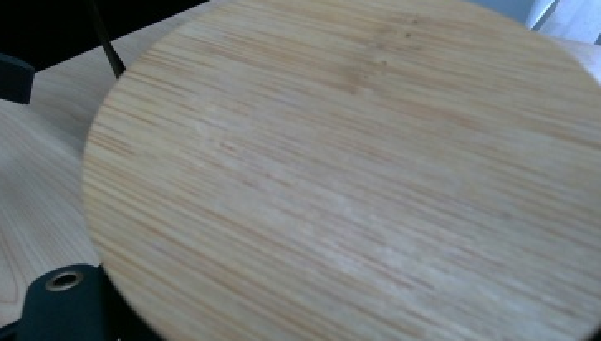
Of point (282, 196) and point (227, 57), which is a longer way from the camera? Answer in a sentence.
Point (227, 57) is further.
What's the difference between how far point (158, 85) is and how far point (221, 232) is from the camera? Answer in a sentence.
Depth difference is 2.1 cm.
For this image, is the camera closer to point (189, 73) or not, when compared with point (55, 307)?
No.
